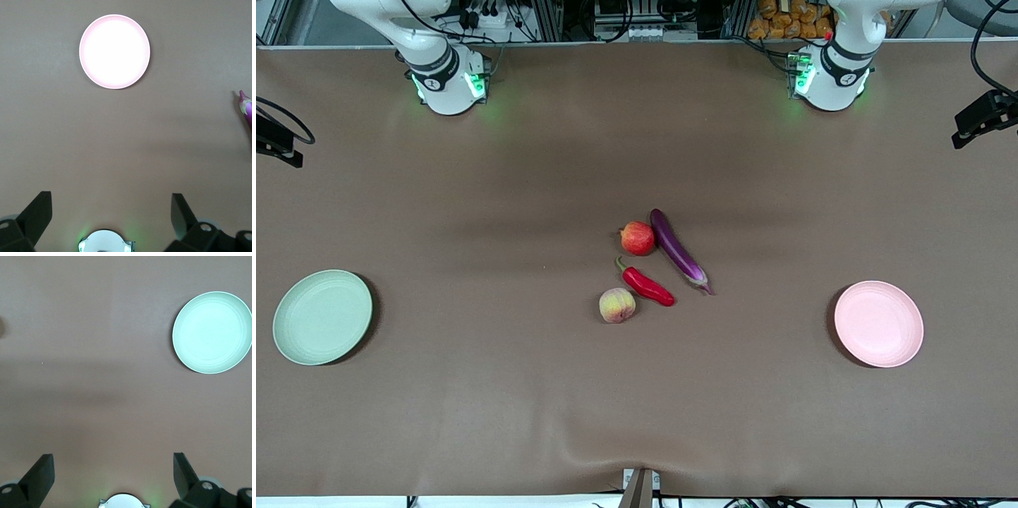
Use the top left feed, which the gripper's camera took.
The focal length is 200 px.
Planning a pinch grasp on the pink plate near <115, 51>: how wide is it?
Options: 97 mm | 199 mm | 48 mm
199 mm
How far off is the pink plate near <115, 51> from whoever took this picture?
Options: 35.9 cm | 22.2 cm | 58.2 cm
58.2 cm
